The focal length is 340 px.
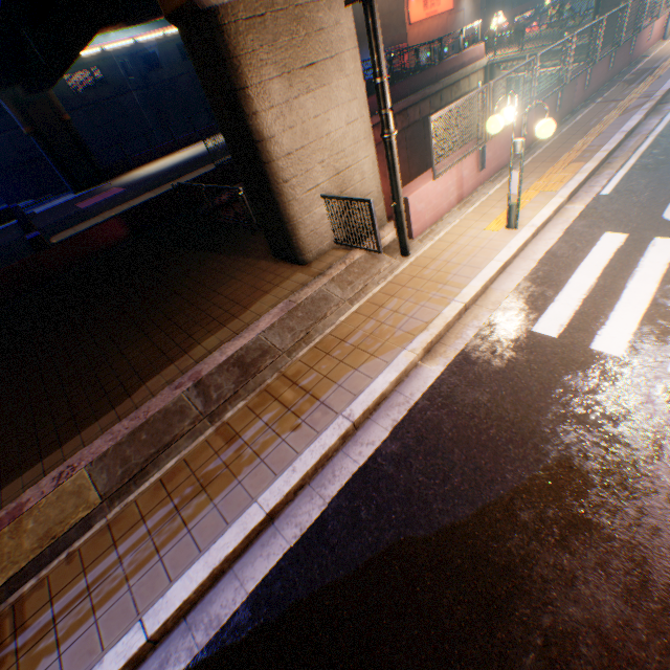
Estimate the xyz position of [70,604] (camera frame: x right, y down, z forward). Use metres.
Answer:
(-2.90, 2.95, 3.67)

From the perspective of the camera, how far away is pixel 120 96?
36156 mm

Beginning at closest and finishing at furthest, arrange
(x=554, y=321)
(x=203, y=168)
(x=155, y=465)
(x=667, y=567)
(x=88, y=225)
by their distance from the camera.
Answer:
(x=667, y=567), (x=155, y=465), (x=554, y=321), (x=88, y=225), (x=203, y=168)

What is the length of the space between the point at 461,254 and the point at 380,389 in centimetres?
365

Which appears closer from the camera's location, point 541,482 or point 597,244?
point 541,482

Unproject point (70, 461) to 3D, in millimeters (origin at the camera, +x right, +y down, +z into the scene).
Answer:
(-3914, 1868, 4961)

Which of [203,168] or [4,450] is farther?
[203,168]

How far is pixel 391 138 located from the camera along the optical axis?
573cm

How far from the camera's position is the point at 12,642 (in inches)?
139

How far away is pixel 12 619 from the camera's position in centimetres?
372

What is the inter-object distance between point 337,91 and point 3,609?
9374 millimetres

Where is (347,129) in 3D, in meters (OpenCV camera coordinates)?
(0.26, -4.42, 7.20)

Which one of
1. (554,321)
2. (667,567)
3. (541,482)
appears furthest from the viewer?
(554,321)

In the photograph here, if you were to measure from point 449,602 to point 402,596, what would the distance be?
0.42 meters

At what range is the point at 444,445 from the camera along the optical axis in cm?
412

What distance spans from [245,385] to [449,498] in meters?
3.39

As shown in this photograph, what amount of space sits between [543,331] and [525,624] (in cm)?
368

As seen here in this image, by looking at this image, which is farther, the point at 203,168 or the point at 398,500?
the point at 203,168

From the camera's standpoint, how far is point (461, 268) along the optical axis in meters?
6.40

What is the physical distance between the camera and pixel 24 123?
81.1 ft

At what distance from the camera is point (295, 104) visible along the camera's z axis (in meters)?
6.24

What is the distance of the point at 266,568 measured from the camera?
361 centimetres

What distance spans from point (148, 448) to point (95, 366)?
10.1 ft
